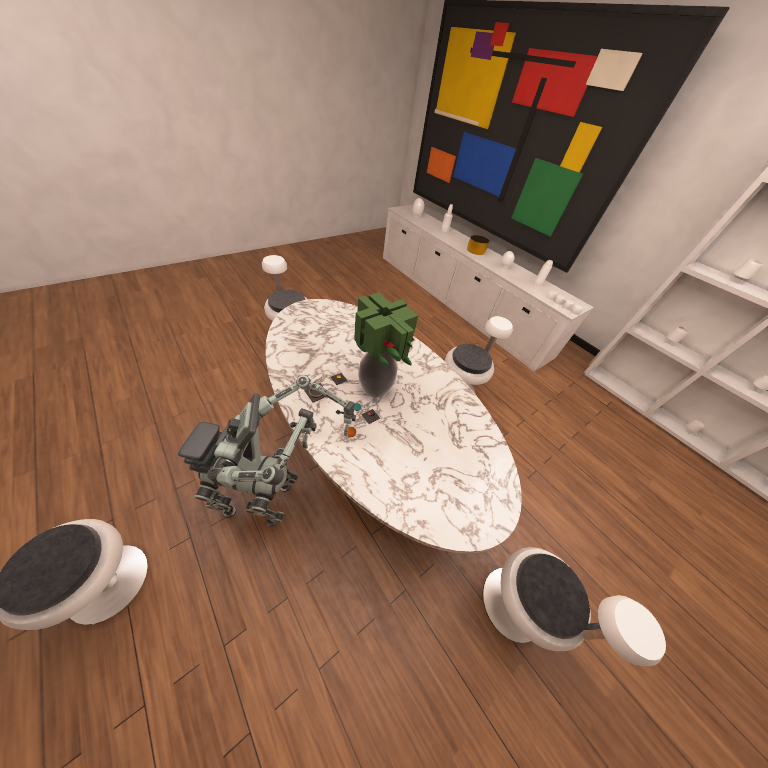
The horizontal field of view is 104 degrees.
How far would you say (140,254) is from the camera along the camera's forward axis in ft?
14.13

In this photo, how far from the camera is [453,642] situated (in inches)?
78.38

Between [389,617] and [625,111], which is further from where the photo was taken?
[625,111]

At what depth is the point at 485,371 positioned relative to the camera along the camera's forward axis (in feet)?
9.80

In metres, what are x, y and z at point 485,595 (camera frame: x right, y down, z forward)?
(0.741, 1.544, 2.166)

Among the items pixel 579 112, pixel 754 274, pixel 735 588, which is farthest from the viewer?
pixel 579 112

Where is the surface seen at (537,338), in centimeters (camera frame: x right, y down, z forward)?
(190.2, -56.4, 367.8)

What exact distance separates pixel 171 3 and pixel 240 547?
212.37 inches

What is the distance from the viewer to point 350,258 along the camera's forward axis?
5397 millimetres

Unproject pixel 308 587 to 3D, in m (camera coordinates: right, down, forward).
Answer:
(-0.534, 1.439, 2.098)

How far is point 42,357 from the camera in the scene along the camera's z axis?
3.15 m

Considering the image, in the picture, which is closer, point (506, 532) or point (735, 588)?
point (506, 532)

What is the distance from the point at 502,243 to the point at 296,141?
3.58m

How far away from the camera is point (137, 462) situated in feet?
8.32

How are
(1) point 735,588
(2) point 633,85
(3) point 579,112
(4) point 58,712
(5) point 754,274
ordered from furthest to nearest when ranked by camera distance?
(3) point 579,112 → (2) point 633,85 → (5) point 754,274 → (1) point 735,588 → (4) point 58,712

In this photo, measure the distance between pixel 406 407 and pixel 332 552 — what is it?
123.8cm

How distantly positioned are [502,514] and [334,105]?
5913mm

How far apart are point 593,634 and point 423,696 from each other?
3.498 feet

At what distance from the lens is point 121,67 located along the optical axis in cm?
317.6

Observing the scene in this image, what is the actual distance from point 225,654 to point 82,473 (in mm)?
1857

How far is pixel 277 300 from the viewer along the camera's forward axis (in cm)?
332.7

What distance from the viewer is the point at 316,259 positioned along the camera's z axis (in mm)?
5228

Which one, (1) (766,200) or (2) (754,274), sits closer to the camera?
(1) (766,200)
